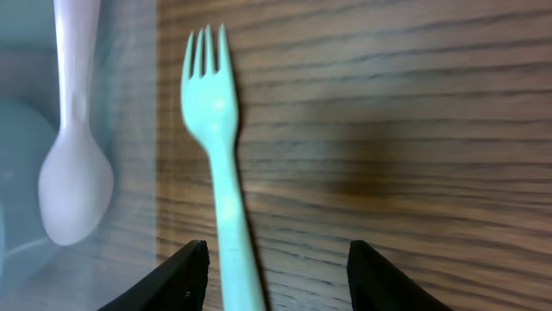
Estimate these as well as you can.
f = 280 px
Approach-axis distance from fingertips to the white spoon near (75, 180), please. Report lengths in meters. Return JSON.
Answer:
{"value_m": 0.056}
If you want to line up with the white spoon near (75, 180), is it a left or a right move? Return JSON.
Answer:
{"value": "left"}
